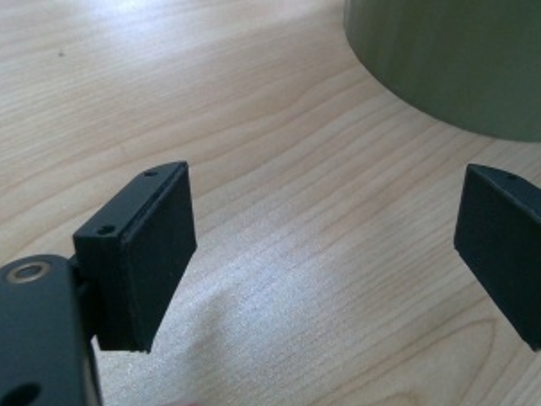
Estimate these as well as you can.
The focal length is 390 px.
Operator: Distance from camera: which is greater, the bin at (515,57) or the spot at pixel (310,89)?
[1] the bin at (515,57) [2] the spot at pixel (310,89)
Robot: [2] the spot at pixel (310,89)
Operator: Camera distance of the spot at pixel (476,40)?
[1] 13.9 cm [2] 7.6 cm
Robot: [1] 13.9 cm
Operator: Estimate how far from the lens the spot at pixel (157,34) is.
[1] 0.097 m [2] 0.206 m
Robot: [2] 0.206 m
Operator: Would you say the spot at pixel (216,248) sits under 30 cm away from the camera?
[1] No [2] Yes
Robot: [2] Yes
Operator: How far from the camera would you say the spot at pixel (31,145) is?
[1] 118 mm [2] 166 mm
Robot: [2] 166 mm
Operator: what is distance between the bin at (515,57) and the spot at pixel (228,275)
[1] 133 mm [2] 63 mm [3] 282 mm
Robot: [1] 133 mm
